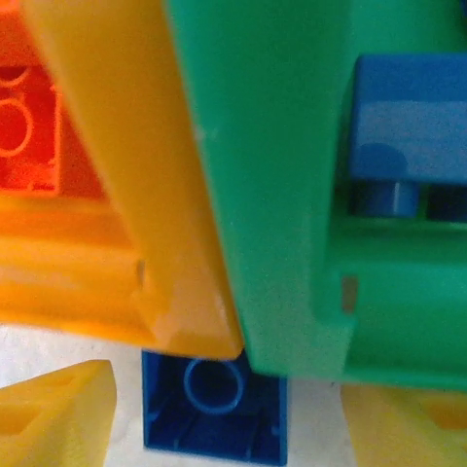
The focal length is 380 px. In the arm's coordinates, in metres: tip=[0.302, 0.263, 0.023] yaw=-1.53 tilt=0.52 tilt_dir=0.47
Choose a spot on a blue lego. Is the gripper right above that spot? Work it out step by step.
Blue lego: pixel (207, 408)
Going straight down, the gripper lands at: (227, 378)
Error right in the image ≈ -0.002 m
Error up in the image ≈ -0.003 m
Image right, in the arm's axes = (cos(yaw), sin(yaw)) = (cos(-1.53), sin(-1.53)) = (0.041, -0.999)
Image up, in the arm's axes = (-sin(yaw), cos(yaw)) = (0.999, 0.041)
Move = error right × image right + error up × image up = -0.002 × (0.041, -0.999) + (-0.003) × (0.999, 0.041) = (-0.003, 0.002) m
Goal = tip + move = (0.302, 0.263) + (-0.003, 0.002) = (0.299, 0.265) m
Length of the move = √((-0.003)² + 0.002²) = 0.004 m
Lined up (within 0.02 m)? 0.004 < 0.02, so yes
